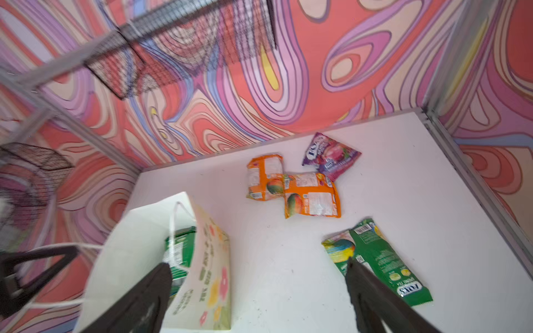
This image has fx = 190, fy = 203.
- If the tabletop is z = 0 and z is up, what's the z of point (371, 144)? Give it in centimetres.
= 0.0
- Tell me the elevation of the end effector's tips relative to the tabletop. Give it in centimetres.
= 41.5
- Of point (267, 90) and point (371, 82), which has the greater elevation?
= point (267, 90)
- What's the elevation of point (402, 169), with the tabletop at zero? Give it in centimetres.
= 0.0
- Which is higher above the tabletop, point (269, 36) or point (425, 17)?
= point (269, 36)
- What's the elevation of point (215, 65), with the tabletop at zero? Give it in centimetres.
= 29.5
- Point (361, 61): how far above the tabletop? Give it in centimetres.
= 18.3
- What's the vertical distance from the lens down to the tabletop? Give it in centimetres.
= 51.4
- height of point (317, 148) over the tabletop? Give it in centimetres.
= 3.3
